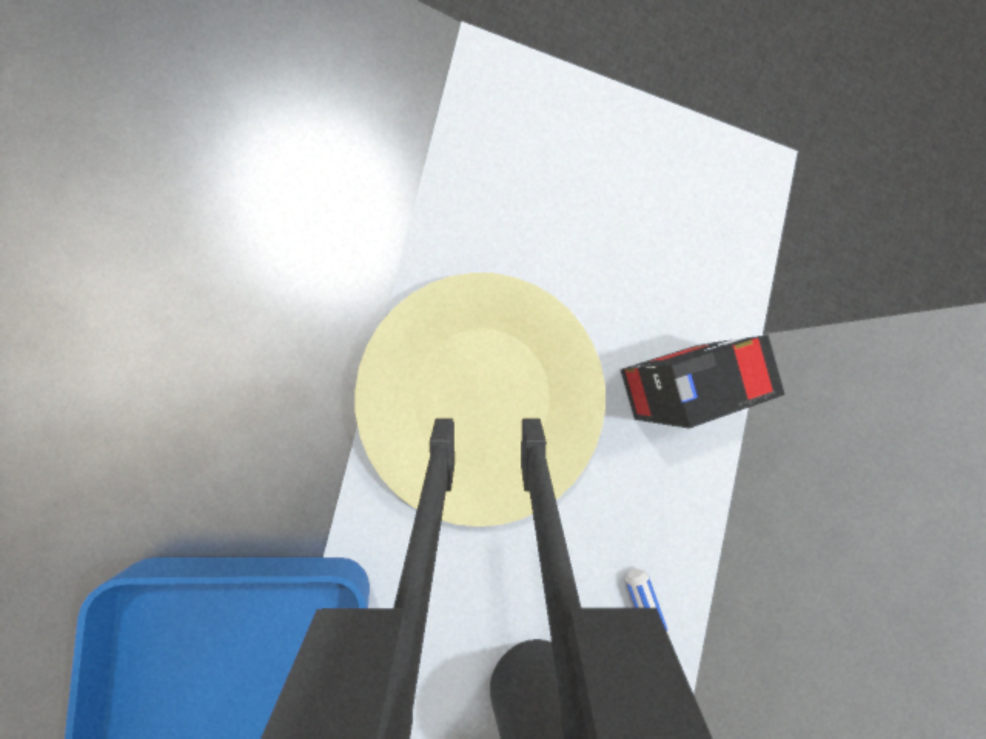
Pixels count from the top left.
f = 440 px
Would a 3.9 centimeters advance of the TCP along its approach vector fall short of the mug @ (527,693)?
Yes.
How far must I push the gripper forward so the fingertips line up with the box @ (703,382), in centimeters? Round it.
About 14 centimeters.
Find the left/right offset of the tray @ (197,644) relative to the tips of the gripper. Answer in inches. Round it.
8 inches left.
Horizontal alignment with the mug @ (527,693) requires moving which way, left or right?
Right.
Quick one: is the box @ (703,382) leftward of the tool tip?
No.
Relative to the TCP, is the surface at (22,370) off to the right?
No.
